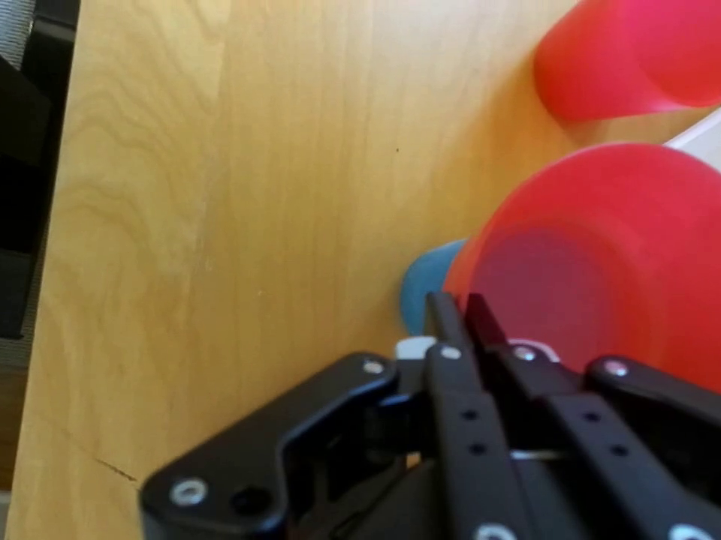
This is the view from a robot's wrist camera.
Prompt: Depth ordering question: the pink bowl at pixel [687, 262] in front of the spot at [329, 99] relative to the camera?
Response: Yes.

Prompt: Which is nearer to the camera, would you say: the spot at [665, 351] or the spot at [476, 367]?
Response: spot at [476, 367]

Prompt: Could you check if the pink cup at pixel [649, 60] is closer to the camera than 0.2 m?
Response: No.

Prompt: Is the spot at [272, 479] or is the spot at [28, 355] the farther one from the camera?
Response: spot at [28, 355]

Prompt: What's nearer the camera in this picture, the spot at [651, 487] or the spot at [495, 128]?
Response: spot at [651, 487]

